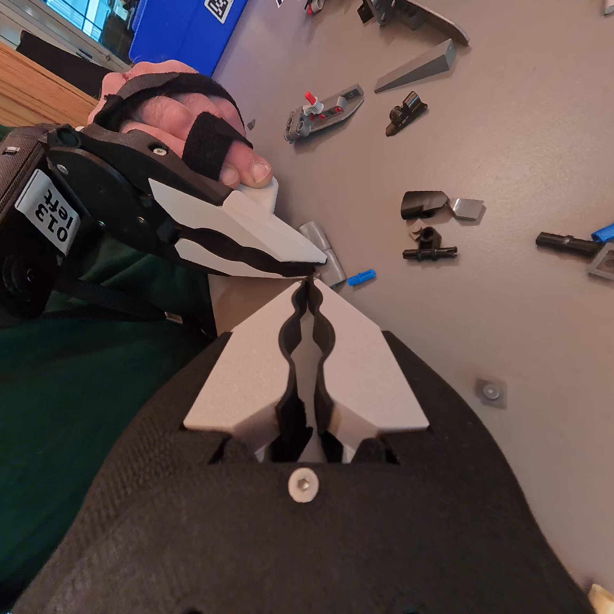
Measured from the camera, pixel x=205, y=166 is 14.0 cm away.
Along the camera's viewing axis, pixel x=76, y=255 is 23.1 cm out.
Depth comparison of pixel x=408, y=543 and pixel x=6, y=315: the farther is pixel x=6, y=315.
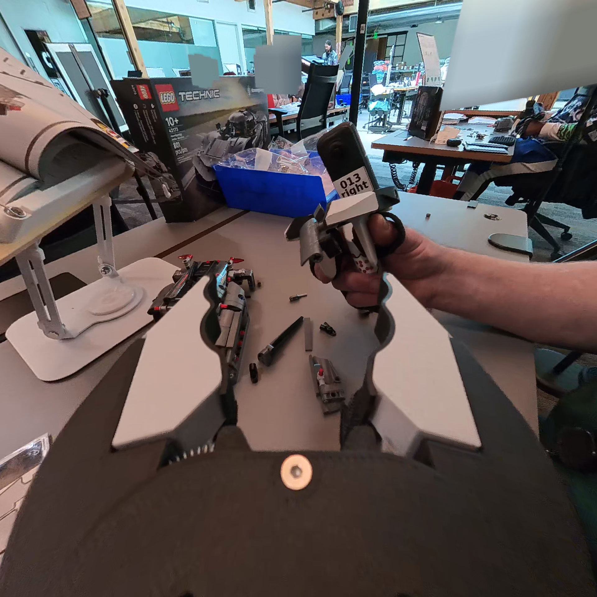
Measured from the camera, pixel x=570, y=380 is 102.0 cm away.
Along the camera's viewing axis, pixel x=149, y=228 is 58.3 cm out.
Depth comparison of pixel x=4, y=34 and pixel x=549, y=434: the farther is pixel x=4, y=34.
